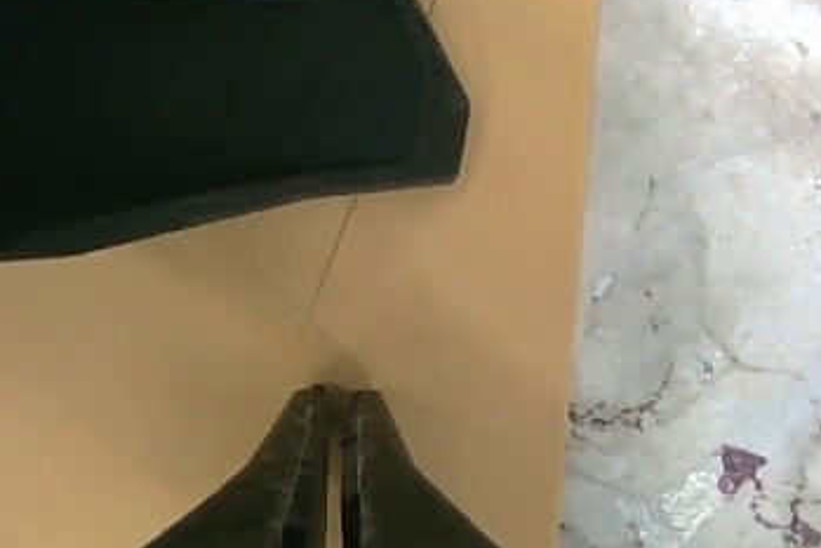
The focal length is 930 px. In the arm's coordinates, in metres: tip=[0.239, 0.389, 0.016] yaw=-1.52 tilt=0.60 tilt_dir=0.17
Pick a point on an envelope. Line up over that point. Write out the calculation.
Envelope: pixel (97, 386)
Where the gripper would land: (350, 404)
Gap right in the image: about -0.042 m
Gap up in the image: about 0.003 m
Image right, in the arm's axes = (cos(yaw), sin(yaw)) = (cos(-1.52), sin(-1.52)) = (0.051, -0.999)
Image up, in the arm's axes = (-sin(yaw), cos(yaw)) = (0.999, 0.051)
Move = gap right * image right + gap up * image up = -0.042 * (0.051, -0.999) + 0.003 * (0.999, 0.051) = (0.001, 0.042) m
New position = tip + move = (0.239, 0.389) + (0.001, 0.042) = (0.240, 0.431) m
Length of the move = sqrt(0.001^2 + 0.042^2) = 0.042 m
Lined up before moving (within 0.02 m)? 0.042 >= 0.02, so no
